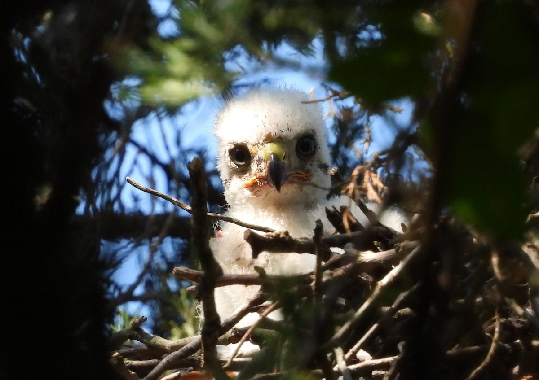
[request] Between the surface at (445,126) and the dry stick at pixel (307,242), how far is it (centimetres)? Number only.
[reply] 23.4
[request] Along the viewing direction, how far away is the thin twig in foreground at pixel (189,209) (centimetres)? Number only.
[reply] 62.2
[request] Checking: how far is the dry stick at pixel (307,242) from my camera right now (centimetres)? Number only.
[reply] 60.0
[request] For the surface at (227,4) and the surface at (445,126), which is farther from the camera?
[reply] surface at (227,4)
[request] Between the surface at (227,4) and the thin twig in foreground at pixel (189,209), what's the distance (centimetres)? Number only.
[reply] 18.0
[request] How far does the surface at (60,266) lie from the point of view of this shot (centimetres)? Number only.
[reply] 50.8
